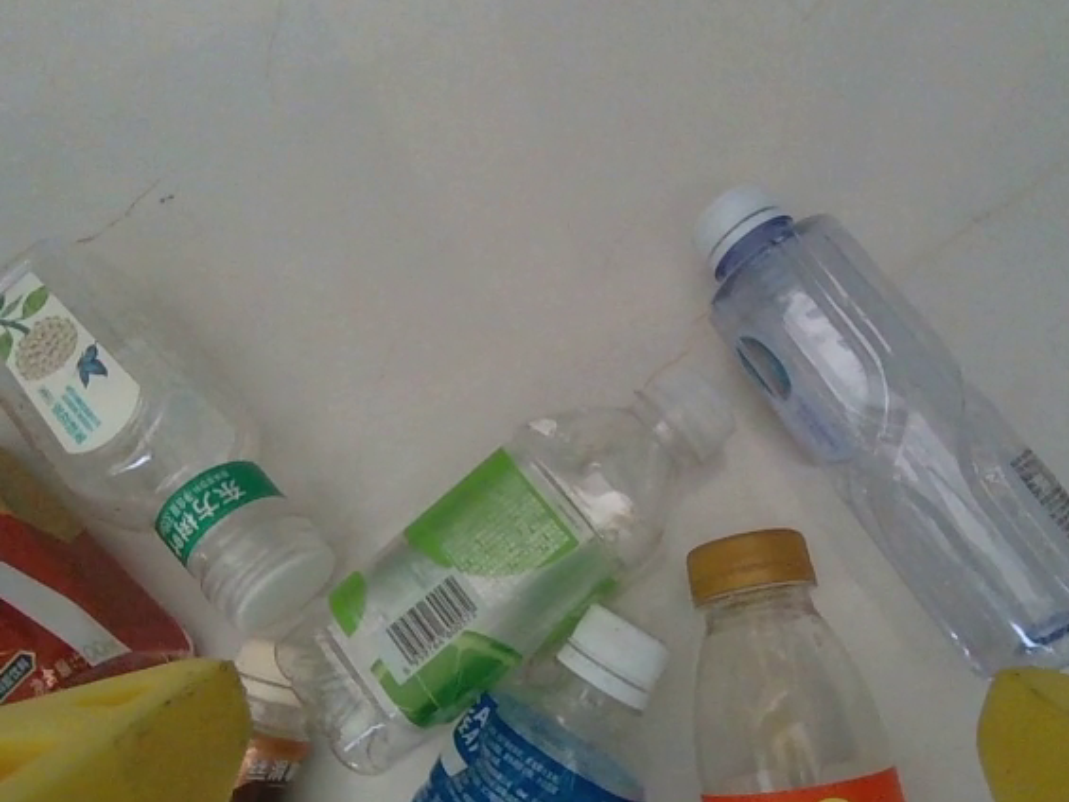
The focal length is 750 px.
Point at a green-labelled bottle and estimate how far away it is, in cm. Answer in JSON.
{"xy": [483, 577], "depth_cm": 22.0}
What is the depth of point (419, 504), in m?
0.287
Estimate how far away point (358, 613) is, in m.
0.222
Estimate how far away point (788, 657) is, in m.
0.221
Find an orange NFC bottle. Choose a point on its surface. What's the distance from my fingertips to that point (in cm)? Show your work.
Where the fingertips would meet: pixel (612, 700), depth: about 9.4 cm
Orange NFC bottle: pixel (795, 757), depth: about 20.3 cm
Ahead = object depth - fingertip depth = 20.3 - 9.4 = 10.9 cm
Right of the fingertips: about 5.2 cm
Down from the fingertips: about 5.5 cm
Distance = sqrt(ahead^2 + right^2 + down^2) = sqrt(10.9^2 + 5.2^2 + 5.5^2) = 13.3 cm
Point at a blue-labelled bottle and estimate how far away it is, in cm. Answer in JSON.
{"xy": [511, 795], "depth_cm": 19.7}
